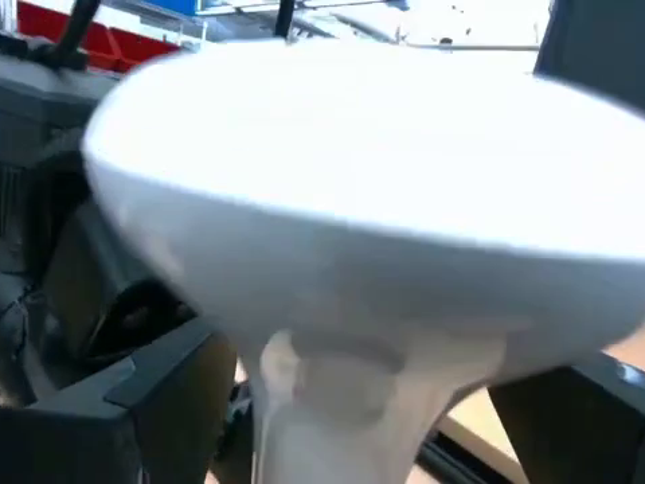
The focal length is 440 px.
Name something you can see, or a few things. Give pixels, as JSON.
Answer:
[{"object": "blurred globe", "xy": [406, 202]}]

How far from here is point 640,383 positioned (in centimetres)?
6.6

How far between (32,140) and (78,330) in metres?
0.072

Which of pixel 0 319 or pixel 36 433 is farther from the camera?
pixel 0 319

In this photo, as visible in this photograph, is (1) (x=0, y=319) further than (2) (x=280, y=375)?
Yes

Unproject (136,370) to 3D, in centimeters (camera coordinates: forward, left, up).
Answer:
(6.7, 2.9, -2.0)

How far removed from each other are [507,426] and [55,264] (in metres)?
0.146

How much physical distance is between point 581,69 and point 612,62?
70 mm

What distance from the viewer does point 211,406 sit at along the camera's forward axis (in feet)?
0.281

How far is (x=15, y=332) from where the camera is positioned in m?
0.155

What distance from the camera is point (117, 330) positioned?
145 mm

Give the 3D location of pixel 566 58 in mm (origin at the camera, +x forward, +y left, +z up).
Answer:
(1121, -633, 476)

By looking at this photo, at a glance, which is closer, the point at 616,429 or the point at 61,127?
the point at 616,429

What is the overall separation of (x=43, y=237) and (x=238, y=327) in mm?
120

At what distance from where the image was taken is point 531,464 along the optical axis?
0.268 ft

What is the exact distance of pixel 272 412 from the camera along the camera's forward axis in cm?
8.2

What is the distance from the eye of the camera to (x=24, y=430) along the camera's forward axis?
38 mm

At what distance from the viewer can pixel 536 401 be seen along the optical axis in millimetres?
80
